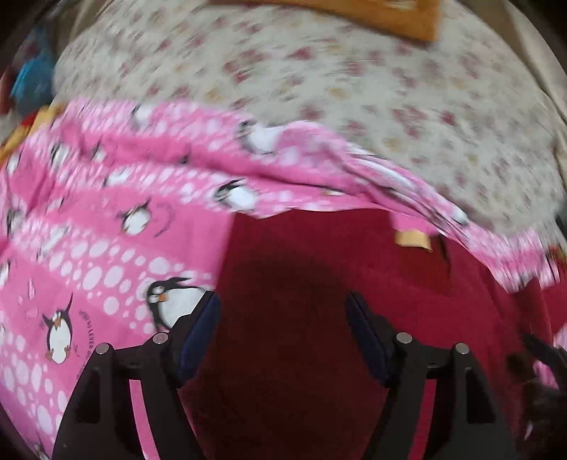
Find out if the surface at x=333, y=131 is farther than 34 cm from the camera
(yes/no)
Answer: no
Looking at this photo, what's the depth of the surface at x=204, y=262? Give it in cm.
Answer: 16.5 cm
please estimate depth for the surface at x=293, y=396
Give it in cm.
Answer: 10.2 cm
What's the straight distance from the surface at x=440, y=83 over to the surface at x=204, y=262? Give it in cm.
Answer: 43.1 cm
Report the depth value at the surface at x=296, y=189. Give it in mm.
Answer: 254 mm
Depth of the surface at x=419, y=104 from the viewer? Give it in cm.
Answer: 24.6 cm
